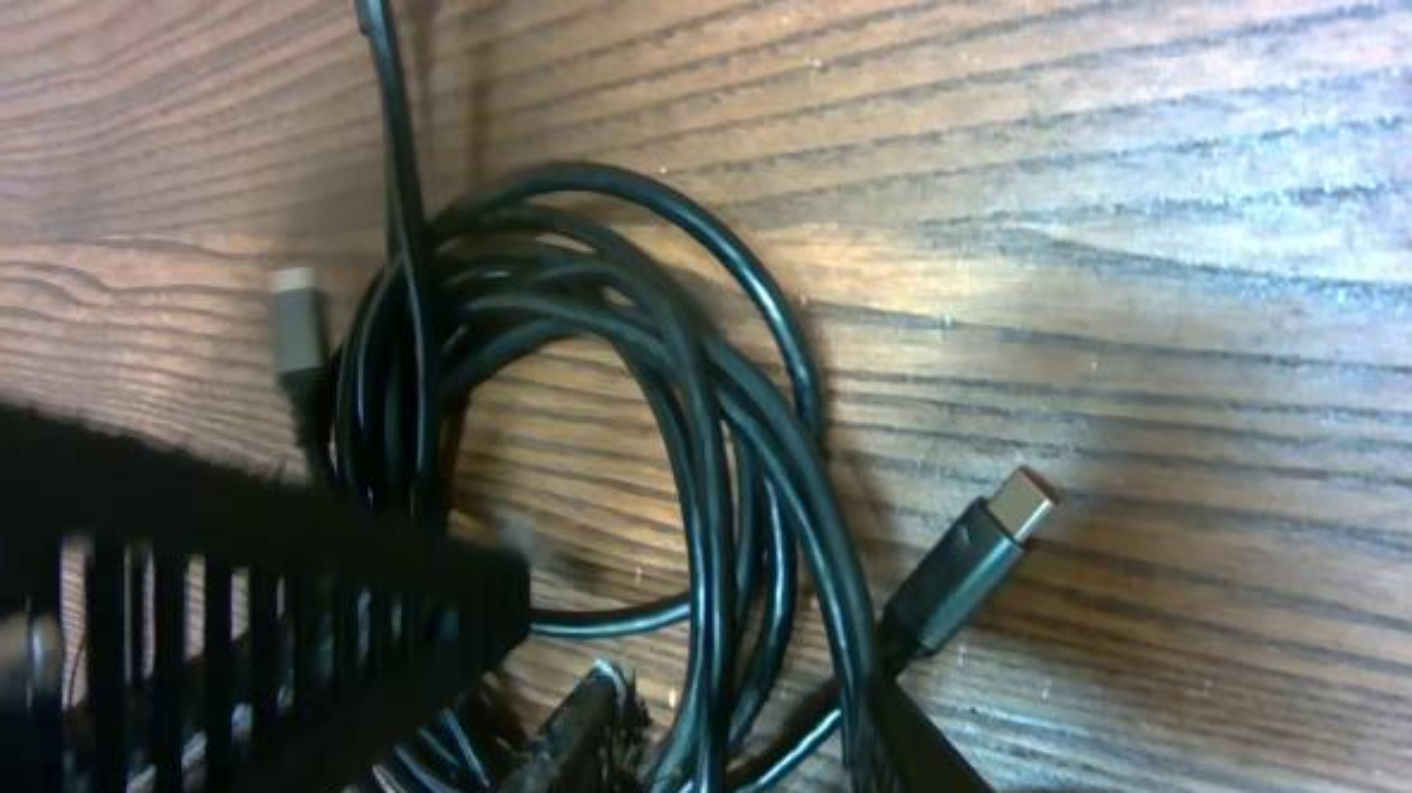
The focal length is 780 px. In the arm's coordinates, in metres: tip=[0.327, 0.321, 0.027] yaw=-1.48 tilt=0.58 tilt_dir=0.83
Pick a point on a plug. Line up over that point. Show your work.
Plug: pixel (983, 562)
Going straight down, the gripper lands at: (815, 661)
Gap right in the image ~ 0.022 m
Gap up in the image ~ 0.014 m
Image right, in the arm's axes = (cos(yaw), sin(yaw)) = (cos(-1.48), sin(-1.48)) = (0.091, -0.996)
Image up, in the arm's axes = (-sin(yaw), cos(yaw)) = (0.996, 0.091)
Move = gap right * image right + gap up * image up = 0.022 * (0.091, -0.996) + 0.014 * (0.996, 0.091) = (0.016, -0.021) m
Goal = tip + move = (0.327, 0.321) + (0.016, -0.021) = (0.343, 0.300) m
Distance to move = sqrt(0.016**2 + (-0.021)**2) = 0.026 m
Lined up before the move (within 0.02 m)? 0.026 >= 0.02, so no
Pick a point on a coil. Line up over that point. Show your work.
Coil: pixel (717, 409)
Going straight down, the gripper lands at: (815, 661)
Gap right in the image ~ -0.016 m
Gap up in the image ~ 0.037 m
Image right, in the arm's axes = (cos(yaw), sin(yaw)) = (cos(-1.48), sin(-1.48)) = (0.091, -0.996)
Image up, in the arm's axes = (-sin(yaw), cos(yaw)) = (0.996, 0.091)
Move = gap right * image right + gap up * image up = -0.016 * (0.091, -0.996) + 0.037 * (0.996, 0.091) = (0.035, 0.019) m
Goal = tip + move = (0.327, 0.321) + (0.035, 0.019) = (0.362, 0.340) m
Distance to move = sqrt(0.035**2 + 0.019**2) = 0.040 m
Lined up before the move (within 0.02 m)? 0.040 >= 0.02, so no
